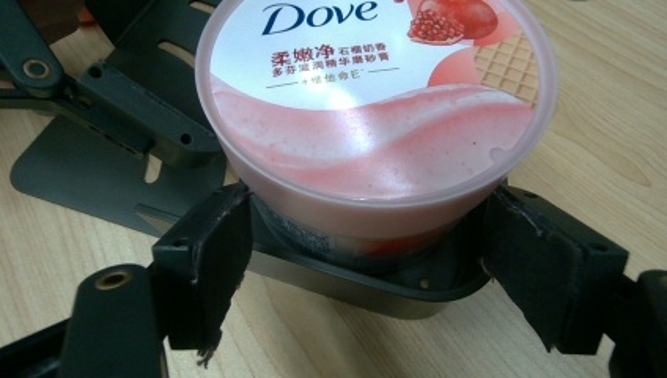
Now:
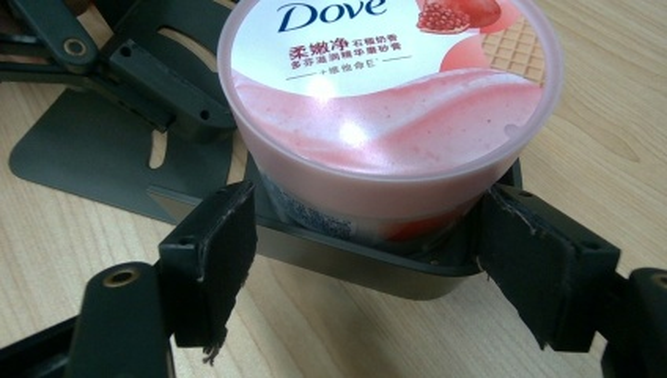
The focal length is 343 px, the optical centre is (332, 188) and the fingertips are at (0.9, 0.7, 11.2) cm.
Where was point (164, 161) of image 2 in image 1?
[160, 175]
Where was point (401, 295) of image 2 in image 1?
[391, 314]
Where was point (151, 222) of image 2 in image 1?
[147, 239]
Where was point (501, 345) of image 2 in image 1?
[490, 364]
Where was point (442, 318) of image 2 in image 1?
[433, 338]
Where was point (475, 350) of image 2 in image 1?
[466, 372]
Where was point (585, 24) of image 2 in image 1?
[595, 40]
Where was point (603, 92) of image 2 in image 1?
[613, 112]
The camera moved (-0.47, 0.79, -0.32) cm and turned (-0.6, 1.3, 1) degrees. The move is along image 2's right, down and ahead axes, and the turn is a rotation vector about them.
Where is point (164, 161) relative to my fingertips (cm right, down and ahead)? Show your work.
Match in image 1: (160, 175)
Lens distortion: small
Corrected for the turn = (160, 175) rotated by (0.6, -1.3, -1) degrees = (150, 174)
Parallax in x = 150 − 164 = -14 px
Pixels from centre = 150 − 332 = -182 px
Depth = (focal length × move right − pixels from centre × move ahead) ÷ parallax = (343 × (-0.47) − (-182) × (-0.32)) ÷ (-14) = (-161.21 − 58.24) ÷ (-14) = -219.45 ÷ (-14) = 15.7 cm
Right of the camera = (x − centre x) × depth ÷ focal length = (164 − 332) × 15.7 ÷ 343 = -7.7 cm
Down from the camera = (y − centre y) × depth ÷ focal length = (161 − 188) × 15.7 ÷ 343 = -1.2 cm
Offset = (right, down, depth) − fingertips = (-7.7, -1.2, 15.7) − (0.9, 0.7, 11.2) = (-8.6, -1.9, 4.5) cm
Is that point where the fingertips would close? no
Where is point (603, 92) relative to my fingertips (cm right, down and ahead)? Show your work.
Match in image 1: (613, 112)
Lens distortion: small
Corrected for the turn = (613, 112) rotated by (0.6, -1.3, -1) degrees = (600, 105)
Parallax in y = 105 − 92 = 13 px
Pixels from centre = 105 − 188 = -83 px
Depth = (focal length × move down − pixels from centre × move ahead) ÷ parallax = (343 × 0.79 − (-83) × (-0.32)) ÷ 13 = (270.97 − 26.56) ÷ 13 = 244.41 ÷ 13 = 18.8 cm
Right of the camera ≈ 15.0 cm
Down from the camera ≈ -5.3 cm
Offset = (right, down, depth) − fingertips = (15.0, -5.3, 18.8) − (0.9, 0.7, 11.2) = (14.1, -6.0, 7.6) cm
Is that point where the fingertips would close? no
